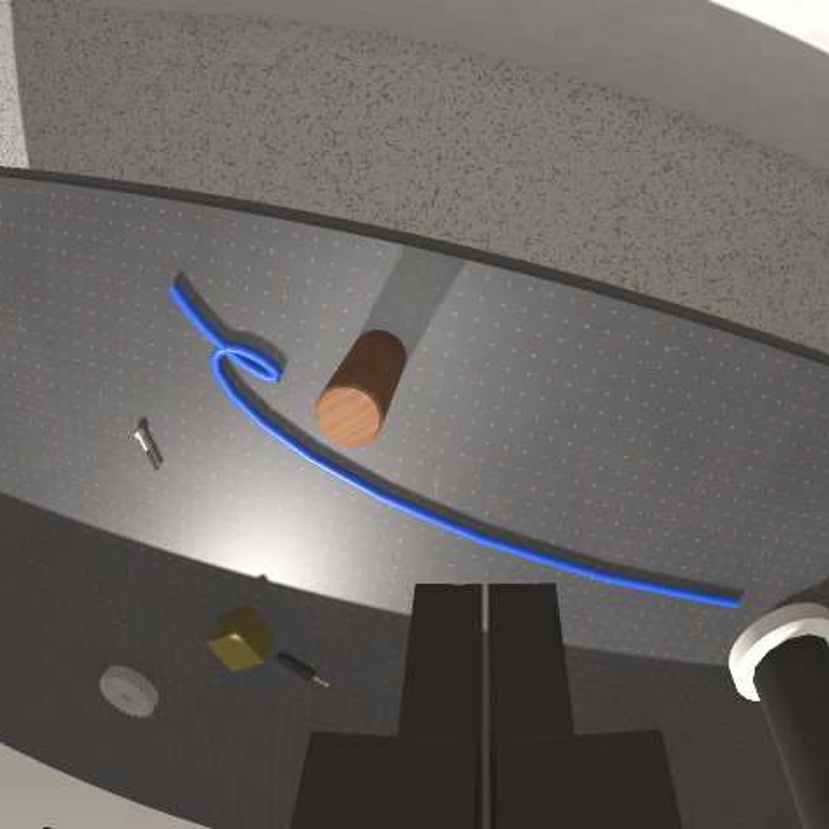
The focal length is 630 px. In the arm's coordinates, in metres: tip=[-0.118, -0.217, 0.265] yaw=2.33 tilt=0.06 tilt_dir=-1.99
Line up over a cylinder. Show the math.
Cylinder: at (361, 389)
Where the gripper would land: (492, 301)
Offset right in the image ≈ -0.053 m
Offset up in the image ≈ -0.016 m
Image right, in the arm's axes = (cos(yaw), sin(yaw)) = (cos(2.33), sin(2.33)) = (-0.688, 0.725)
Image up, in the arm's axes = (-sin(yaw), cos(yaw)) = (-0.725, -0.688)
Move = offset right * image right + offset up * image up = -0.053 * (-0.688, 0.725) + (-0.016) * (-0.725, -0.688) = (0.048, -0.027) m
Target = tip + move = (-0.118, -0.217) + (0.048, -0.027) = (-0.070, -0.244) m
Length of the move = sqrt(0.048^2 + (-0.027)^2) = 0.055 m
Lined up to begin with (within 0.02 m)? 0.055 >= 0.02, so no
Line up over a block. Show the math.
Block: at (240, 638)
Where the gripper would land: (492, 301)
Offset right in the image ≈ -0.168 m
Offset up in the image ≈ -0.212 m
Image right, in the arm's axes = (cos(yaw), sin(yaw)) = (cos(2.33), sin(2.33)) = (-0.688, 0.725)
Image up, in the arm's axes = (-sin(yaw), cos(yaw)) = (-0.725, -0.688)
Move = offset right * image right + offset up * image up = -0.168 * (-0.688, 0.725) + (-0.212) * (-0.725, -0.688) = (0.269, 0.024) m
Target = tip + move = (-0.118, -0.217) + (0.269, 0.024) = (0.151, -0.193) m
Length of the move = sqrt(0.269^2 + 0.024^2) = 0.270 m
Lined up to begin with (within 0.02 m)? 0.270 >= 0.02, so no
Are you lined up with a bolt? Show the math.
Bolt: at (145, 448)
Where the gripper would land: (492, 301)
Offset right in the image ≈ -0.214 m
Offset up in the image ≈ -0.082 m
Image right, in the arm's axes = (cos(yaw), sin(yaw)) = (cos(2.33), sin(2.33)) = (-0.688, 0.725)
Image up, in the arm's axes = (-sin(yaw), cos(yaw)) = (-0.725, -0.688)
Move = offset right * image right + offset up * image up = -0.214 * (-0.688, 0.725) + (-0.082) * (-0.725, -0.688) = (0.207, -0.099) m
Target = tip + move = (-0.118, -0.217) + (0.207, -0.099) = (0.089, -0.316) m
Length of the move = sqrt(0.207^2 + (-0.099)^2) = 0.229 m
Lined up (within 0.02 m)? 0.229 >= 0.02, so no
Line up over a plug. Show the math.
Plug: at (299, 669)
Where the gripper would land: (492, 301)
Offset right in the image ≈ -0.142 m
Offset up in the image ≈ -0.264 m
Image right, in the arm's axes = (cos(yaw), sin(yaw)) = (cos(2.33), sin(2.33)) = (-0.688, 0.725)
Image up, in the arm's axes = (-sin(yaw), cos(yaw)) = (-0.725, -0.688)
Move = offset right * image right + offset up * image up = -0.142 * (-0.688, 0.725) + (-0.264) * (-0.725, -0.688) = (0.289, 0.079) m
Target = tip + move = (-0.118, -0.217) + (0.289, 0.079) = (0.171, -0.138) m
Length of the move = sqrt(0.289^2 + 0.079^2) = 0.300 m
Lined up to begin with (within 0.02 m)? 0.300 >= 0.02, so no
